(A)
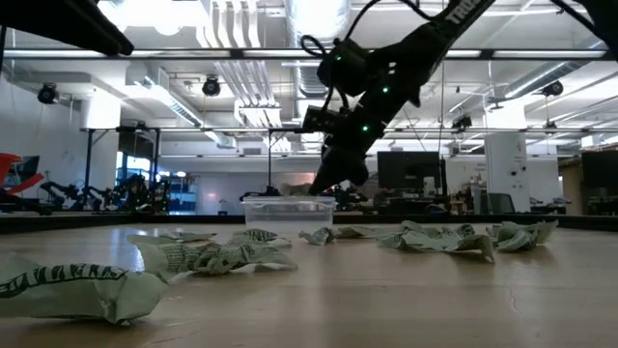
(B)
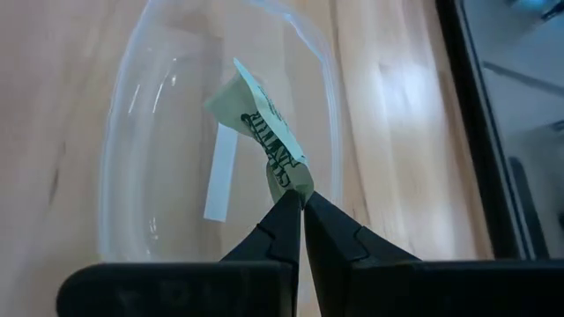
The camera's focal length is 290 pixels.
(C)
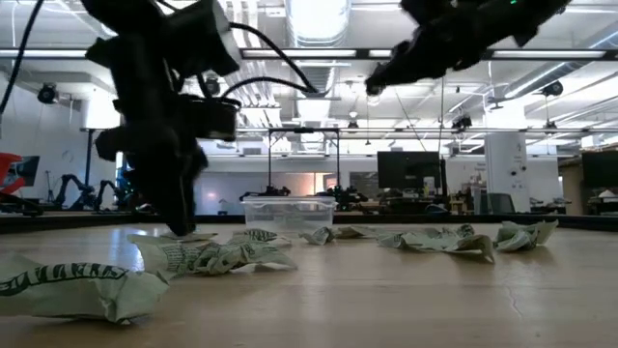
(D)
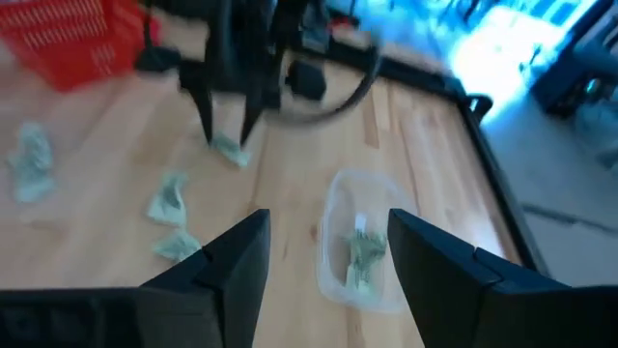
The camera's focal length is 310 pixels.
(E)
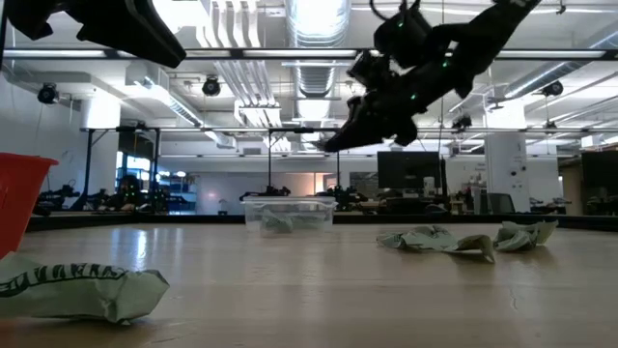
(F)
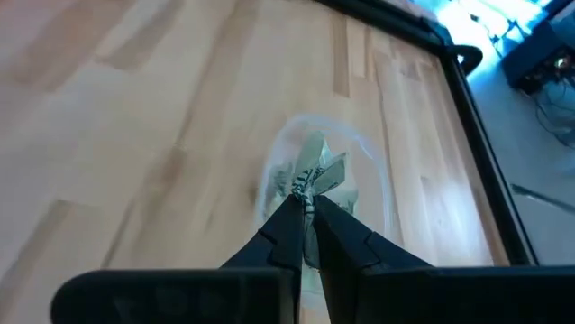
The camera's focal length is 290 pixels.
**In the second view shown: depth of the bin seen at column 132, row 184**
5.4 inches

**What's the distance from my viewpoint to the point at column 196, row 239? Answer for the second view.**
5.6 inches

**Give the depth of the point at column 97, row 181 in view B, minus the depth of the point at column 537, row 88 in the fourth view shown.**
-117.0 inches

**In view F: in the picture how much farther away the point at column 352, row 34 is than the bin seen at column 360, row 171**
5.9 inches

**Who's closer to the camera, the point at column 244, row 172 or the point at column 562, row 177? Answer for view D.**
the point at column 244, row 172

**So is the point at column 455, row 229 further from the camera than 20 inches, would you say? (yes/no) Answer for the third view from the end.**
no

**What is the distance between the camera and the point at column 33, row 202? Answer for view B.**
4.7 inches

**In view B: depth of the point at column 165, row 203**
5.5 inches

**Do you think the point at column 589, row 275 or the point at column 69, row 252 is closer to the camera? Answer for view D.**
the point at column 69, row 252

